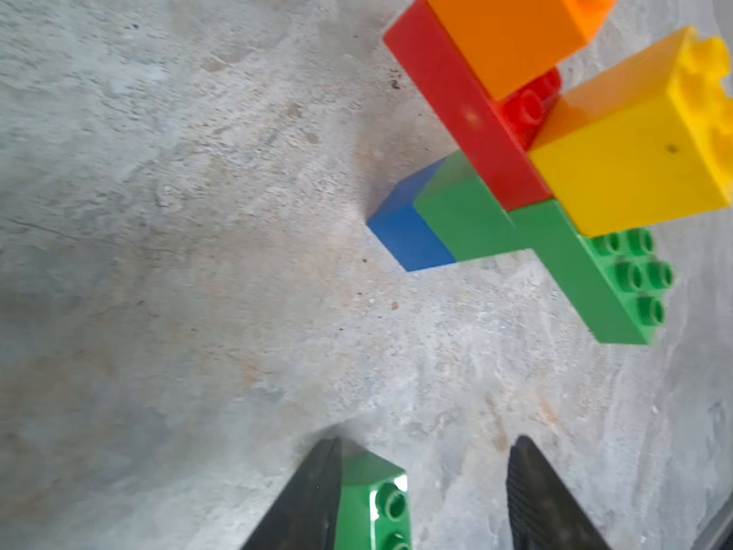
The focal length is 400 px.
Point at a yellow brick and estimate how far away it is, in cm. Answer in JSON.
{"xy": [640, 152], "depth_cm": 9.6}
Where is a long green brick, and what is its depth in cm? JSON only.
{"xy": [608, 273], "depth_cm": 12.8}
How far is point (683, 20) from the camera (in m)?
0.499
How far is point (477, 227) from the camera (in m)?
0.145
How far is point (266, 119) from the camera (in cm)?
16.8
